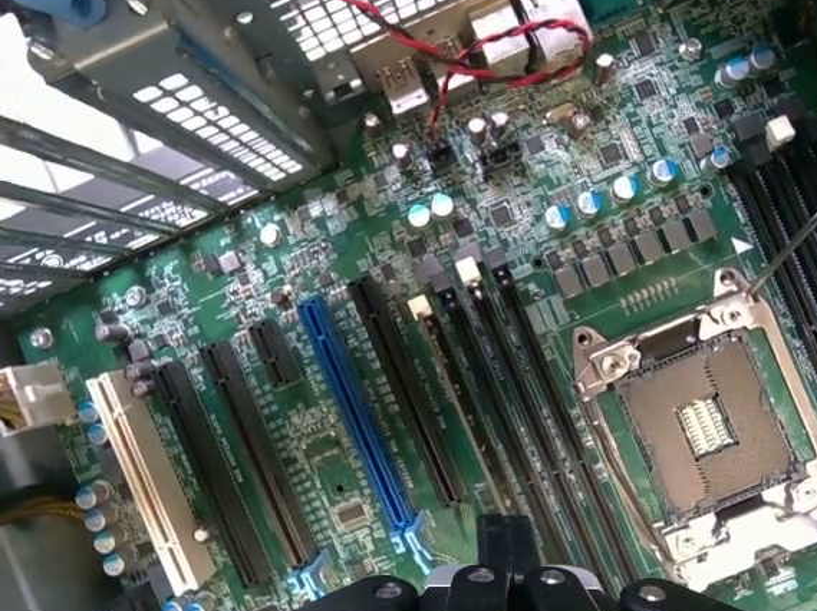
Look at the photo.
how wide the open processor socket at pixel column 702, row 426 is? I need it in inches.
It measures about 3.0 in.
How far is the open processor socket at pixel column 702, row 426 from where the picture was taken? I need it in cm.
Roughly 20.9 cm.
